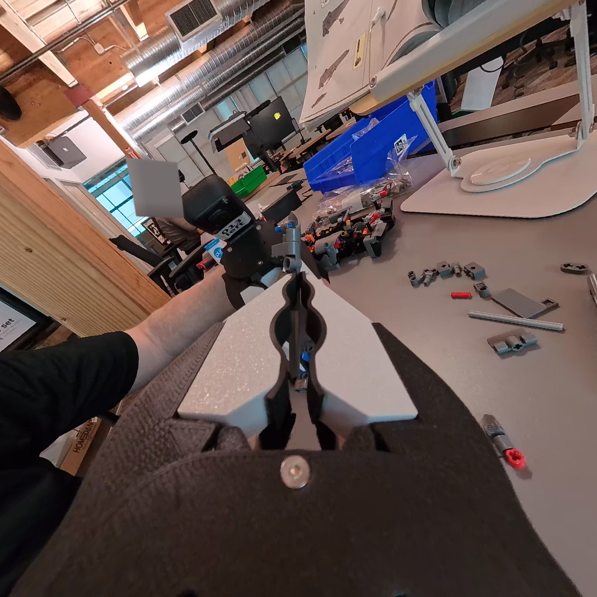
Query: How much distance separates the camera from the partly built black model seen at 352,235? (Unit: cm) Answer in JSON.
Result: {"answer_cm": 40.2}
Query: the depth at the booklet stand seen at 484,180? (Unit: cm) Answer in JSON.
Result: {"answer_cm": 32.7}
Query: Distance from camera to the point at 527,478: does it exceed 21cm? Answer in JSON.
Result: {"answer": false}
